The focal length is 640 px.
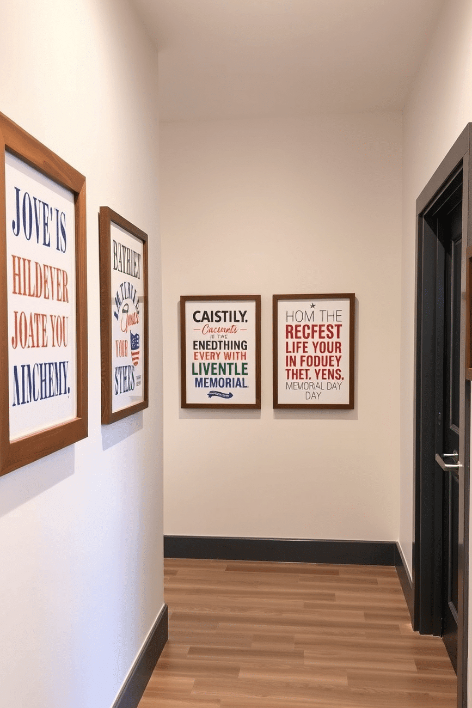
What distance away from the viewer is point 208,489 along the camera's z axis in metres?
3.96

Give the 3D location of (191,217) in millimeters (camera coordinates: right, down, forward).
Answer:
(-268, -832, 3918)

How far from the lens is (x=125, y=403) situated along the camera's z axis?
225cm

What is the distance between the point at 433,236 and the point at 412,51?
832 millimetres

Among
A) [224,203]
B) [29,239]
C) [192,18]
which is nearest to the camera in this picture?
[29,239]

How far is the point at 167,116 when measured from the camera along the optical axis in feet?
12.5

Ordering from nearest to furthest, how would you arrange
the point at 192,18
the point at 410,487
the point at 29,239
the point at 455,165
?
the point at 29,239
the point at 455,165
the point at 192,18
the point at 410,487

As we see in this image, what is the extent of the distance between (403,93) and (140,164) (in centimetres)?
172

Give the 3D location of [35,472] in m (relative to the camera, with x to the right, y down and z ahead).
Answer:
(-0.48, 0.28, 1.53)

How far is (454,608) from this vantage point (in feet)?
9.02

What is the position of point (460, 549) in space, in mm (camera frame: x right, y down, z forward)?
(725, 633, 2069)

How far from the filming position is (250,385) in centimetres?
390

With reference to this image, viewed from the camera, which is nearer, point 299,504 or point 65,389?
point 65,389

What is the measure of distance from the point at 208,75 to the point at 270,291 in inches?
49.6

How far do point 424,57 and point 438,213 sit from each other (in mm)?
715

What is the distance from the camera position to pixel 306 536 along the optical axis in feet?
12.9

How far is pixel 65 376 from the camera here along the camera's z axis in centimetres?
168

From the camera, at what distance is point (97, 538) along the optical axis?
1988mm

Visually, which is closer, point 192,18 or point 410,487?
point 192,18

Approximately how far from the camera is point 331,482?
388 centimetres

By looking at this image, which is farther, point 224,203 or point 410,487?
point 224,203

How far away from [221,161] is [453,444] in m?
2.15

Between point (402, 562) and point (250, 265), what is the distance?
191 cm
